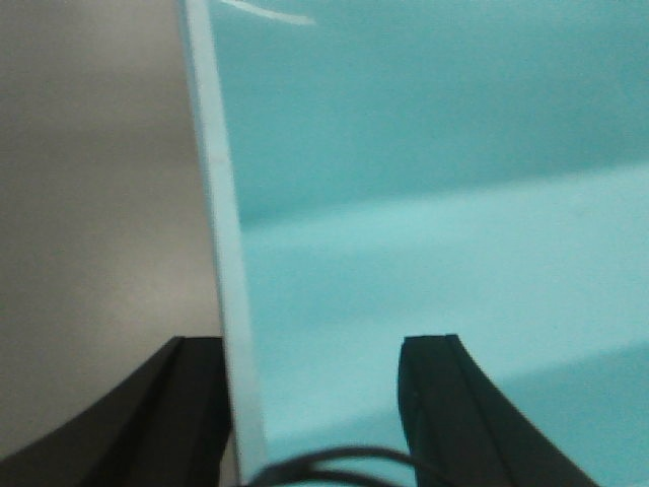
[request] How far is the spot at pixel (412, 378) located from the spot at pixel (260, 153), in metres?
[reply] 0.161 m
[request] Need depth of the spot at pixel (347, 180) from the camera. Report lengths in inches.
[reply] 9.0 in
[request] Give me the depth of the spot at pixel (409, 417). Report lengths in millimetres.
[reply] 96 mm
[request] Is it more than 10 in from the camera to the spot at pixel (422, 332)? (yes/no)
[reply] no
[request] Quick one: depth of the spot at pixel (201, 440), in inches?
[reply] 3.2 in
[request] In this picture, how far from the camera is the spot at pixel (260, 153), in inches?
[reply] 9.3 in
